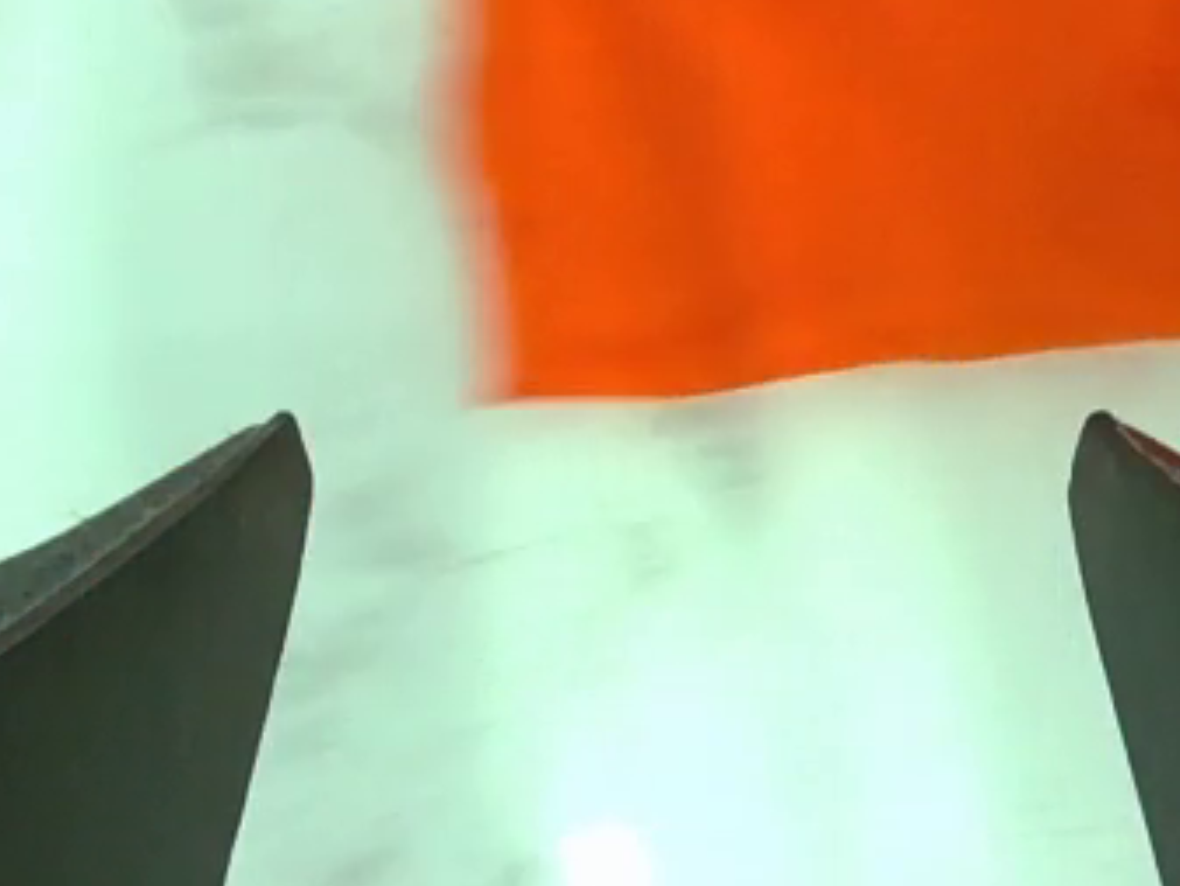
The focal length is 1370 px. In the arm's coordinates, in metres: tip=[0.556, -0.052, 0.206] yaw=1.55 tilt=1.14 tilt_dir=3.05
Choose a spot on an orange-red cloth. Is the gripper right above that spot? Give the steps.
Orange-red cloth: at (898, 33)
Going straight down, the gripper lands at: (569, 564)
Gap right in the picture ≈ 0.081 m
Gap up in the picture ≈ 0.135 m
Picture right, in the arm's axes = (cos(yaw), sin(yaw)) = (cos(1.55), sin(1.55)) = (0.021, 1.000)
Picture up, in the arm's axes = (-sin(yaw), cos(yaw)) = (-1.000, 0.021)
Move = gap right × picture right + gap up × picture up = 0.081 × (0.021, 1.000) + 0.135 × (-1.000, 0.021) = (-0.133, 0.084) m
Target = tip + move = (0.556, -0.052) + (-0.133, 0.084) = (0.423, 0.032) m
Distance to move = √((-0.133)² + 0.084²) = 0.157 m
Lined up (within 0.02 m)? 0.157 ≥ 0.02, so no
